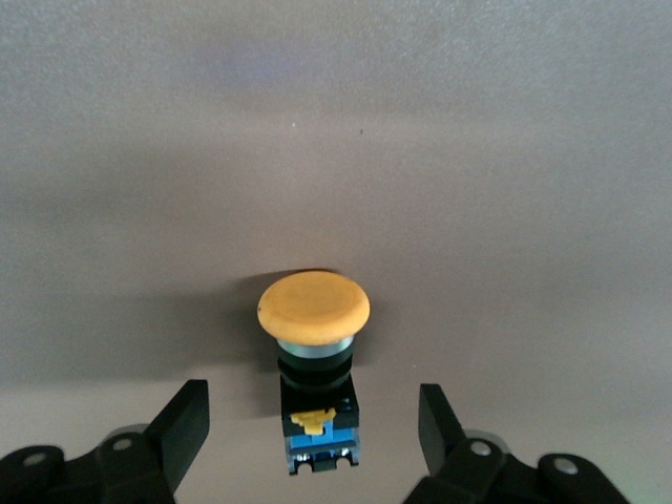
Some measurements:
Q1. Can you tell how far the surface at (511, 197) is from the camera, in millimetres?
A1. About 154mm.

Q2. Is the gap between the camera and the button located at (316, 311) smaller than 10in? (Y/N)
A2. Y

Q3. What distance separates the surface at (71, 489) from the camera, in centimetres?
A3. Around 10cm.

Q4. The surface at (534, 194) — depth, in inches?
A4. It's roughly 6in from the lens.

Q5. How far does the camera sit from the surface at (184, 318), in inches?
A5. The depth is 6in.

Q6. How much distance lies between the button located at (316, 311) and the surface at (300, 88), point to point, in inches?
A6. Roughly 3in.

